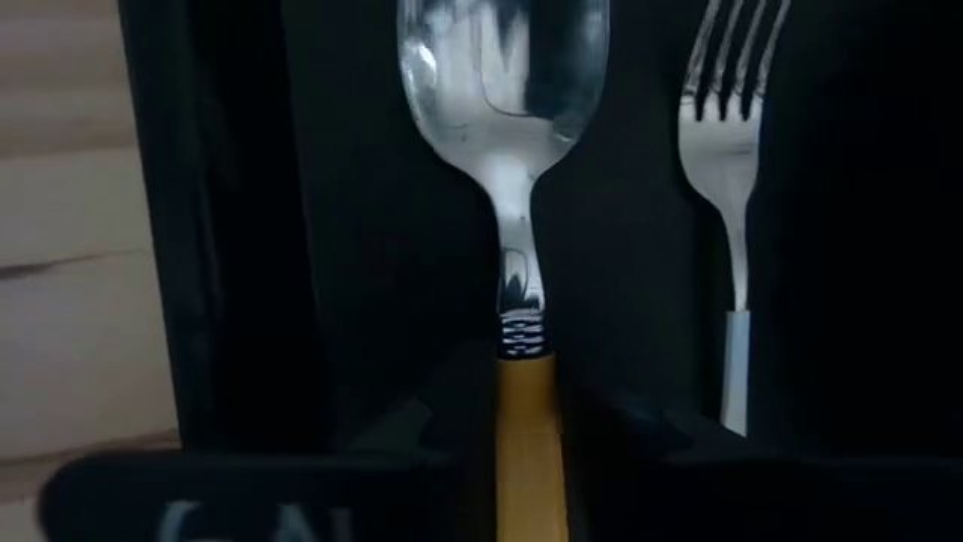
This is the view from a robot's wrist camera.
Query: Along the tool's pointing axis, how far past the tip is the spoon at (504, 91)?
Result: 0.7cm
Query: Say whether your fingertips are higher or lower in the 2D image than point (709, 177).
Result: Lower
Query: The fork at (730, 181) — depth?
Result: 11.2cm
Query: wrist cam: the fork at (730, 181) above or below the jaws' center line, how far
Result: Up by 3.8cm
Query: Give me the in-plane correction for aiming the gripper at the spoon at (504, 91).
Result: Left by 0.6cm, up by 5.7cm
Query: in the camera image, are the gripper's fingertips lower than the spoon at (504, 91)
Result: Yes
